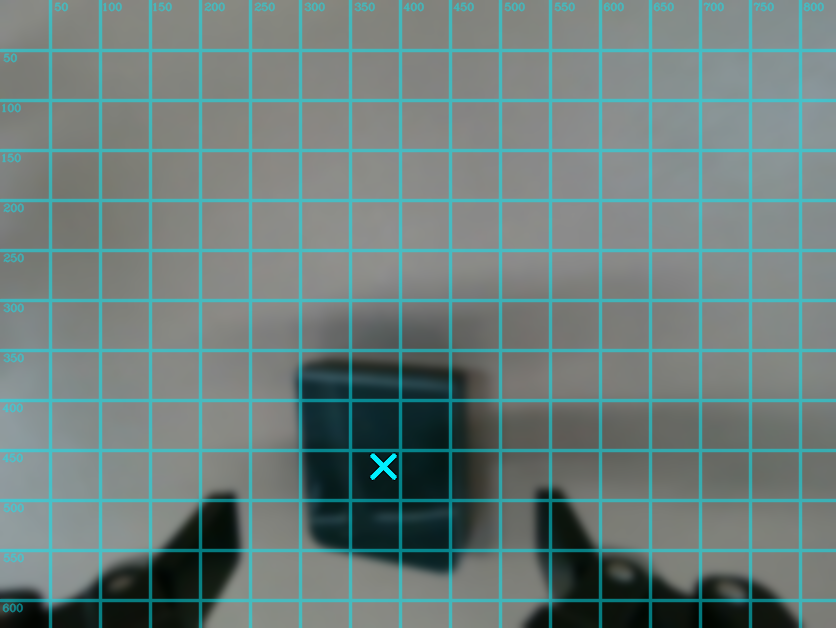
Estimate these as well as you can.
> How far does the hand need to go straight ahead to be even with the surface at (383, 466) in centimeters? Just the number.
4.0
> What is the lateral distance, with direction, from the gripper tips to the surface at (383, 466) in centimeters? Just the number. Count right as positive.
-0.4
